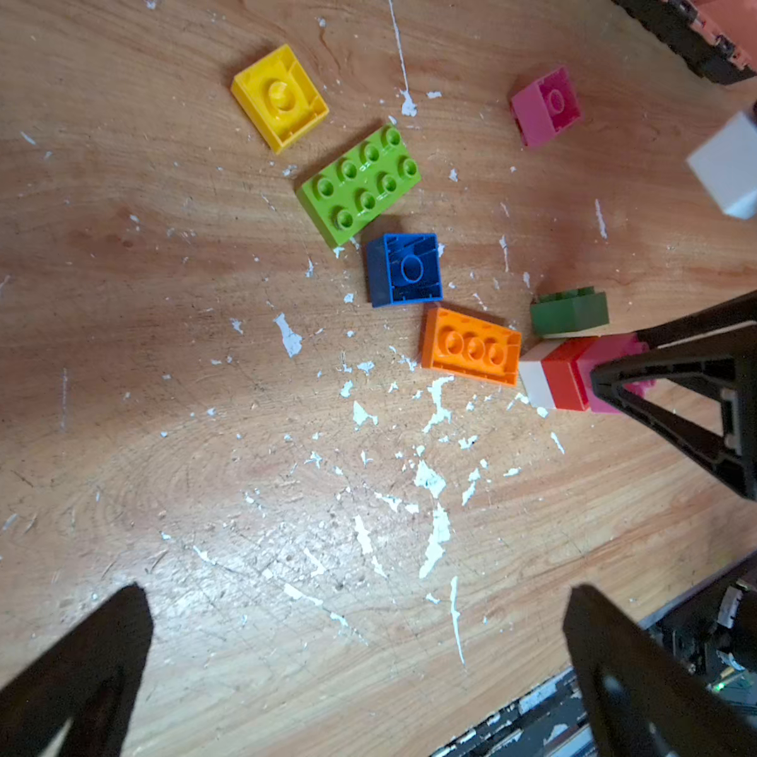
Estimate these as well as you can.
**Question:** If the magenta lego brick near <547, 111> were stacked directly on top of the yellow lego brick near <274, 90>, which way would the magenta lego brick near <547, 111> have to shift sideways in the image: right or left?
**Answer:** left

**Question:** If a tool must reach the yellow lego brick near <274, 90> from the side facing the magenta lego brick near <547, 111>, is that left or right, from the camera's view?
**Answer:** right

